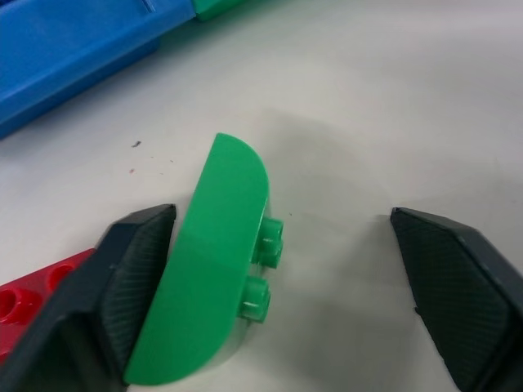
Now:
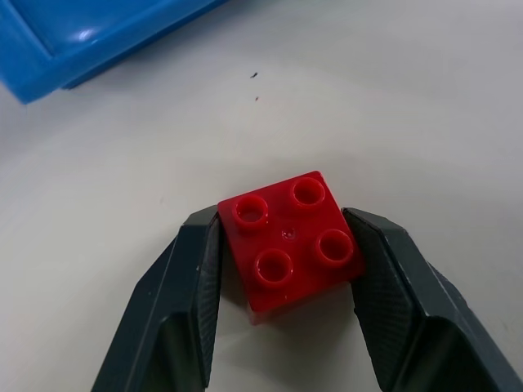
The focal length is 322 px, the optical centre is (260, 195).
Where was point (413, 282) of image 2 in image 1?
on the gripper
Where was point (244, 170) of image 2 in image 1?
hidden
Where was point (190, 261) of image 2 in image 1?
on the gripper
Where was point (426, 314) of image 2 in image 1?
on the gripper
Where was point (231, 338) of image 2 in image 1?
out of view
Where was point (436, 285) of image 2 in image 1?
on the gripper
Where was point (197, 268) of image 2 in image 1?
on the gripper
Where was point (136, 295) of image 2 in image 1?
on the gripper
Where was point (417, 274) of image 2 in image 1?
on the gripper
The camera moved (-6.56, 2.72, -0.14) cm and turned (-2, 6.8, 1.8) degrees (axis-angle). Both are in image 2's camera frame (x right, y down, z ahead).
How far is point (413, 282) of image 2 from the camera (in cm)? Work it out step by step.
Match in image 1: it moves with the camera, so can't triangulate
Depth ≈ 6.4 cm
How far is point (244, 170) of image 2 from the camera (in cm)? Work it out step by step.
Match in image 1: hidden, so can't triangulate
Depth ≈ 10.8 cm
